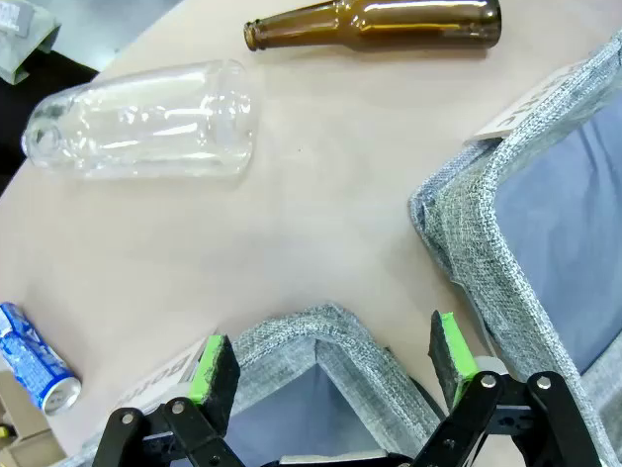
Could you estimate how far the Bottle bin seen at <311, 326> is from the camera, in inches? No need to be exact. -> 7 in
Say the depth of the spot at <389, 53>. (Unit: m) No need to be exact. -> 0.26 m
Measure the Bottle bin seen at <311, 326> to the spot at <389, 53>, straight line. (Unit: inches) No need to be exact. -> 9 in
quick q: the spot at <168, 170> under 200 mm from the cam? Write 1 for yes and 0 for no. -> 0
